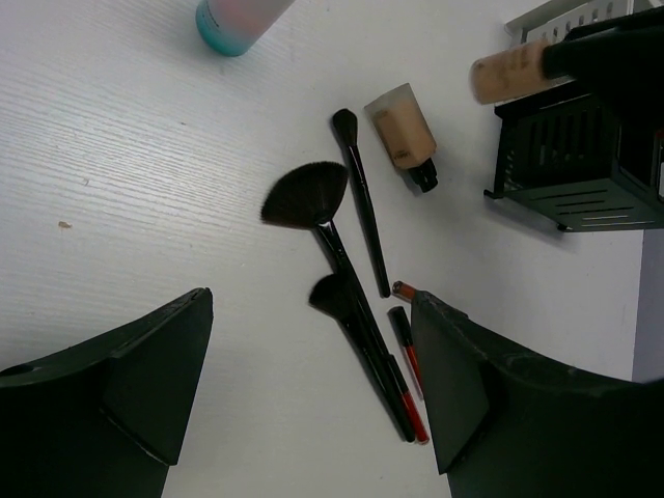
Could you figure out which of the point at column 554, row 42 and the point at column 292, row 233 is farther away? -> point at column 554, row 42
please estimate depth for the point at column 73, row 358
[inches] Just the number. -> 3.3
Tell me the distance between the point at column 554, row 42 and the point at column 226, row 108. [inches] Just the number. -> 14.7
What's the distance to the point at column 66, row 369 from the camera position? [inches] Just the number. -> 3.0
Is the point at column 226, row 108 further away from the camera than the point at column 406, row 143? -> No
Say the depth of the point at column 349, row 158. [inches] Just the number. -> 14.0
